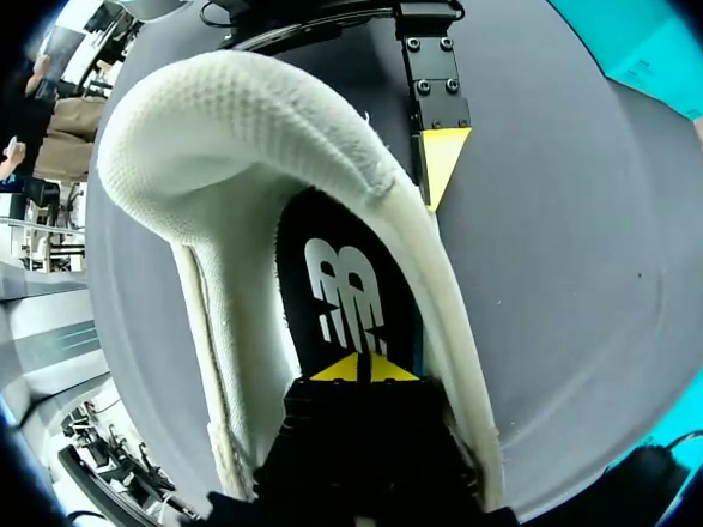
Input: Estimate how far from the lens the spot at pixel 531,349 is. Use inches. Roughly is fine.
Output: approximately 5 in
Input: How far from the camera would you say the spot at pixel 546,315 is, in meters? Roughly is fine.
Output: approximately 0.11 m
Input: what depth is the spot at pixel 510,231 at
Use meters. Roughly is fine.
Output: approximately 0.12 m
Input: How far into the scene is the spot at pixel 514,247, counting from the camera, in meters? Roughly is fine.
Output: approximately 0.12 m
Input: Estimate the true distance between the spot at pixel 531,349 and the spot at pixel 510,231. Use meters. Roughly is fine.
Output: approximately 0.07 m
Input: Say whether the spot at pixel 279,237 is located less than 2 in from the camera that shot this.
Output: no
